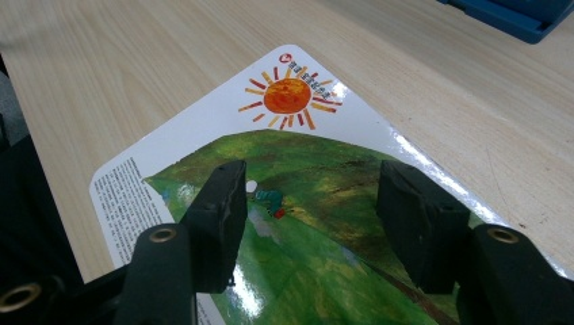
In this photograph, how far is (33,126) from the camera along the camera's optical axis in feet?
0.597

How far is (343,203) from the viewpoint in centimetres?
11.6

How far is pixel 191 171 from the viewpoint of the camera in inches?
5.58

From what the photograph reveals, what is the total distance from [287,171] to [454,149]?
74 mm

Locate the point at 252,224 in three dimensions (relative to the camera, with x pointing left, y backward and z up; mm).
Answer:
(13, -119, -25)

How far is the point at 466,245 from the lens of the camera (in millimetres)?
67

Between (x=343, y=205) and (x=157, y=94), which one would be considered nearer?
(x=343, y=205)

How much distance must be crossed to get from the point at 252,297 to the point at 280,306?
1.1 cm

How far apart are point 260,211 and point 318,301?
0.040 meters

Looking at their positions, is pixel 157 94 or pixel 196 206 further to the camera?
pixel 157 94

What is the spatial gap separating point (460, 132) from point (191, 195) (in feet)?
0.410

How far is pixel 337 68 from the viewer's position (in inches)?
6.25

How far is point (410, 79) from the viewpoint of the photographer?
5.81 inches

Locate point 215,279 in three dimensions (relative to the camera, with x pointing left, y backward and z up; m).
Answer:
(0.017, -0.072, -0.029)

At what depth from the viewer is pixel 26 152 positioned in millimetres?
264

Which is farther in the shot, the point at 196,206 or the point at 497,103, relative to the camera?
the point at 497,103

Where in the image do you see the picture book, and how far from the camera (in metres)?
[325, 270], 0.105 metres

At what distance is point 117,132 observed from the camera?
0.550ft
